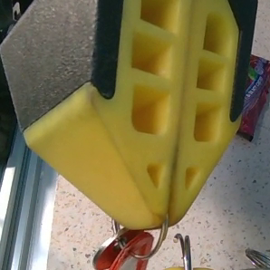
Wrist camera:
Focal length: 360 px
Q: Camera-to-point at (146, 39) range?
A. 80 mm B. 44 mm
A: A
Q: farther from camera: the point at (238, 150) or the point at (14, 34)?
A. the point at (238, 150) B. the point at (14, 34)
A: A
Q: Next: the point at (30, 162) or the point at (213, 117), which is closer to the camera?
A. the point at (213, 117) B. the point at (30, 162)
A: A
